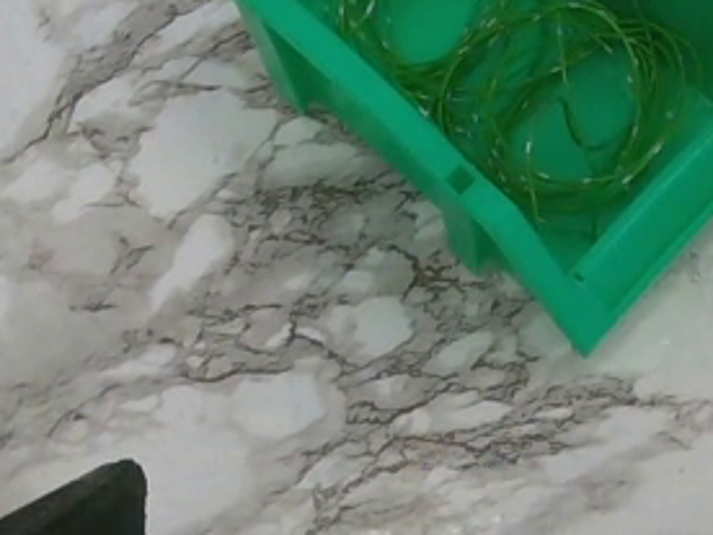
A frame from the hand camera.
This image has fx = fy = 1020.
checking depth order, the spot at (621, 259) or the spot at (171, 373) nearer the camera? Answer: The spot at (621, 259)
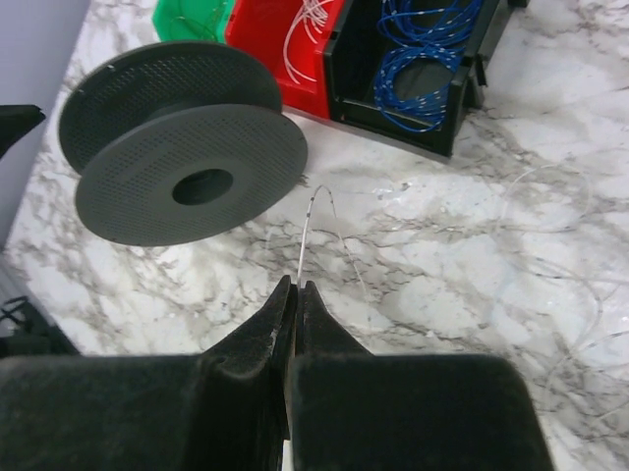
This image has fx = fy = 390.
checking depth order, the spot at (428, 340) or the spot at (95, 294) nearer the camera? Answer: The spot at (428, 340)
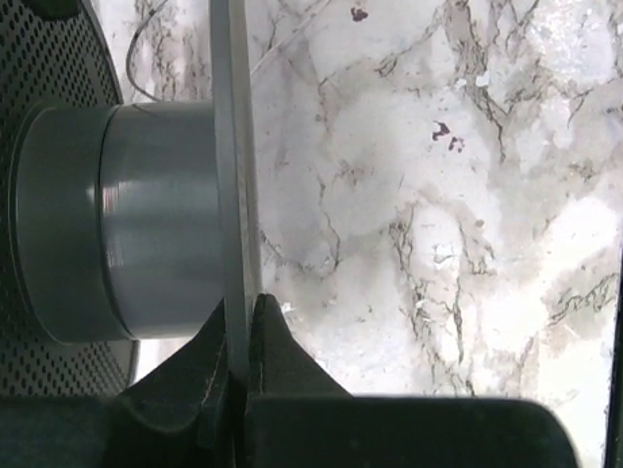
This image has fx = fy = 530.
checking depth order, the spot at (592, 138) or the spot at (85, 229) nearer the camera? Answer: The spot at (85, 229)
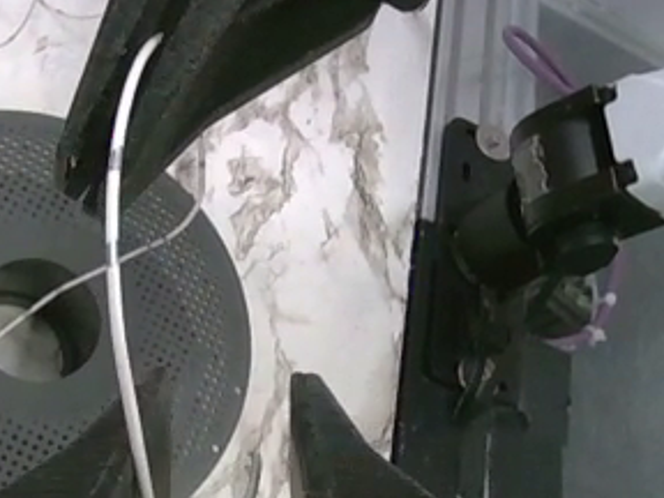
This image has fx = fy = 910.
checking depth order, the spot at (358, 220) or the spot at (137, 35) nearer the camera? Answer: The spot at (137, 35)
